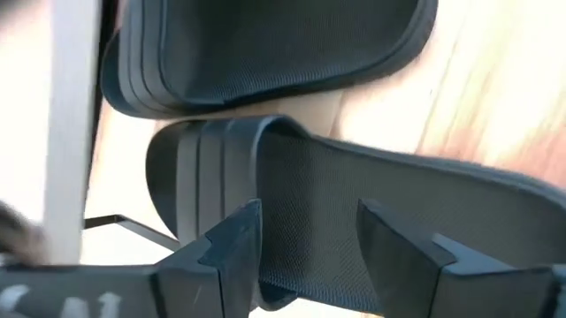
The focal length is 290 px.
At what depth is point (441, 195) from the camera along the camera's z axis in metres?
0.134

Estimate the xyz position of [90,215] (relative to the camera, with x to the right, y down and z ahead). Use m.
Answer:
(-0.234, 0.065, 0.342)

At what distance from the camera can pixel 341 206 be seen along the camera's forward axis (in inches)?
6.35

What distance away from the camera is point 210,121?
0.589 ft

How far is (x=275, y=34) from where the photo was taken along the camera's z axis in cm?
17.1

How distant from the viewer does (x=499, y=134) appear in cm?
14.6

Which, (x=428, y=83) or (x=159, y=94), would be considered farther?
(x=159, y=94)

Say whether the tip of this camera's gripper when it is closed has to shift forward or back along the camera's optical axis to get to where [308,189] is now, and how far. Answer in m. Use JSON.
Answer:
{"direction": "forward", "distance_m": 0.058}

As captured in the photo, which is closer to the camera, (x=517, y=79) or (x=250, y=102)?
(x=517, y=79)

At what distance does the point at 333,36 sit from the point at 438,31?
0.059 m

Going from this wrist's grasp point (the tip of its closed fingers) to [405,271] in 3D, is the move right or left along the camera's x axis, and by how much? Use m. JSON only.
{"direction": "right", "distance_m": 0.020}

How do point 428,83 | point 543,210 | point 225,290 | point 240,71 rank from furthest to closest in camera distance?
1. point 240,71
2. point 428,83
3. point 543,210
4. point 225,290

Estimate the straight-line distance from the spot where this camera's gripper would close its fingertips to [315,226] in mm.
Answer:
62

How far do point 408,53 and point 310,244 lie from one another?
0.384 ft

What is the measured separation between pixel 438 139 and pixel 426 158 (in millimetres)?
27

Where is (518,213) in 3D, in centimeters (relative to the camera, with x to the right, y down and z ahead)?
(9.8, 2.2, 11.8)

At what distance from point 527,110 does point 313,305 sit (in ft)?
0.567

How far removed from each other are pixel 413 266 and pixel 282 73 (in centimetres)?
13.3

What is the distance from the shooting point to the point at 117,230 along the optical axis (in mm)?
317

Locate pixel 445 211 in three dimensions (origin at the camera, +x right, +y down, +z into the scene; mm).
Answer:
(75, 23, 134)

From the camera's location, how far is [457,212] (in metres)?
0.131

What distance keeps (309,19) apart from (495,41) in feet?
0.320

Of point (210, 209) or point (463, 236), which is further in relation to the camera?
point (210, 209)

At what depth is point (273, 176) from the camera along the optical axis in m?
0.174

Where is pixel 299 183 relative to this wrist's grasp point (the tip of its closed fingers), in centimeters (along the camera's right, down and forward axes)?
(-0.2, -0.6, 6.0)

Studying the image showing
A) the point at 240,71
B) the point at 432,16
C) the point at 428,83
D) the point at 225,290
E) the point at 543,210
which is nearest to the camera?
the point at 225,290

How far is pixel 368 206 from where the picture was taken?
0.315 ft
